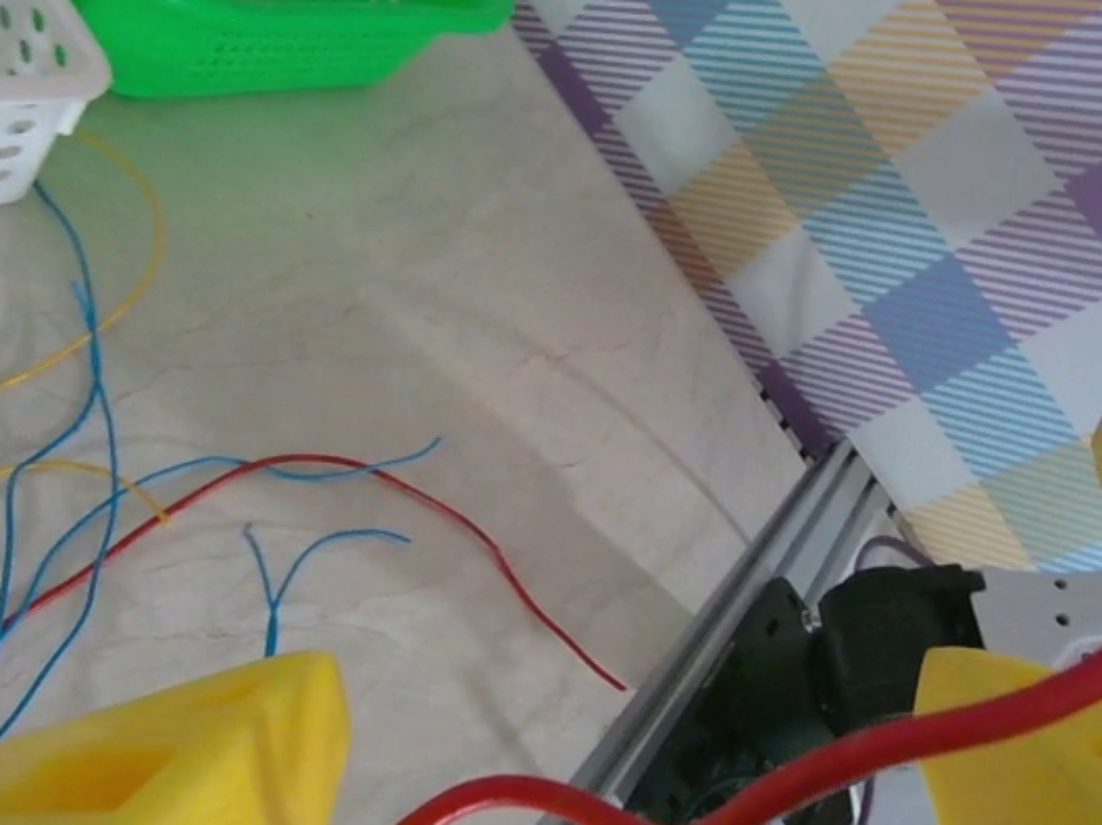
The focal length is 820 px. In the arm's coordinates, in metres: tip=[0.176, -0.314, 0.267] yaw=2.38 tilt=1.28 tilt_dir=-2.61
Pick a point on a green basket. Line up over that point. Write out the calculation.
Green basket: pixel (336, 11)
Where the gripper would land: below the image
Gap right in the image ≈ -0.047 m
Gap up in the image ≈ 0.326 m
Image right, in the arm's axes = (cos(yaw), sin(yaw)) = (cos(2.38), sin(2.38)) = (-0.724, 0.690)
Image up, in the arm's axes = (-sin(yaw), cos(yaw)) = (-0.690, -0.724)
Move = gap right × image right + gap up × image up = -0.047 × (-0.724, 0.690) + 0.326 × (-0.690, -0.724) = (-0.191, -0.268) m
New position = tip + move = (0.176, -0.314) + (-0.191, -0.268) = (-0.015, -0.582) m
Length of the move = √((-0.191)² + (-0.268)²) = 0.329 m
Lined up to begin with (within 0.02 m)? 0.329 ≥ 0.02, so no
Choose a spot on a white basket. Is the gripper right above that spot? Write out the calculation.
White basket: pixel (36, 59)
Where the gripper would land: below the image
Gap right in the image ≈ -0.122 m
Gap up in the image ≈ 0.247 m
Image right, in the arm's axes = (cos(yaw), sin(yaw)) = (cos(2.38), sin(2.38)) = (-0.724, 0.690)
Image up, in the arm's axes = (-sin(yaw), cos(yaw)) = (-0.690, -0.724)
Move = gap right × image right + gap up × image up = -0.122 × (-0.724, 0.690) + 0.247 × (-0.690, -0.724) = (-0.082, -0.263) m
New position = tip + move = (0.176, -0.314) + (-0.082, -0.263) = (0.094, -0.577) m
Length of the move = √((-0.082)² + (-0.263)²) = 0.275 m
Lined up (within 0.02 m)? 0.275 ≥ 0.02, so no
